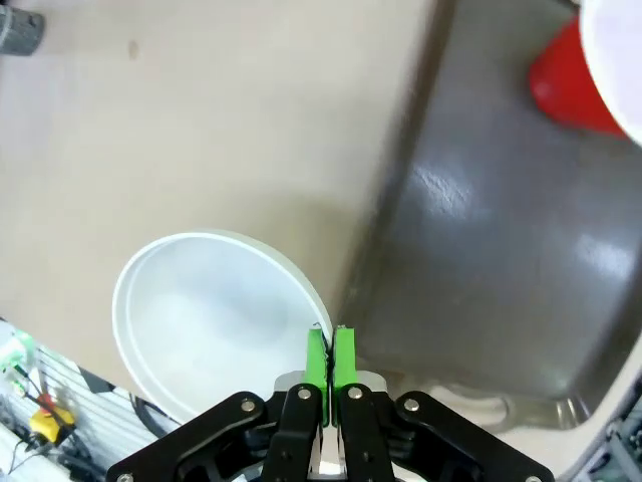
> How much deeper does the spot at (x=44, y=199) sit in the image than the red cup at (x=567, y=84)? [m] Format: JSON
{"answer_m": 0.142}
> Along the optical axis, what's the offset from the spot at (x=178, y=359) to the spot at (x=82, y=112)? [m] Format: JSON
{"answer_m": 0.089}
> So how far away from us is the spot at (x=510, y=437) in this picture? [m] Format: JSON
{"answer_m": 0.314}
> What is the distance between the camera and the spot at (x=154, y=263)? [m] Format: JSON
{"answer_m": 0.166}
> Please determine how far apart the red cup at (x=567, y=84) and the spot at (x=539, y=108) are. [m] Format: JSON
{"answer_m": 0.076}
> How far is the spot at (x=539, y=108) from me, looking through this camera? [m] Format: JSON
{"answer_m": 0.229}
